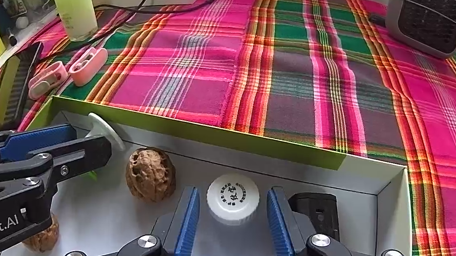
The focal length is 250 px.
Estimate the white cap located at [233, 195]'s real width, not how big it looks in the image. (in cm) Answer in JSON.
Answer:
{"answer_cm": 2.6}
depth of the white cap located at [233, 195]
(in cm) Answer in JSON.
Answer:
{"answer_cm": 12.2}
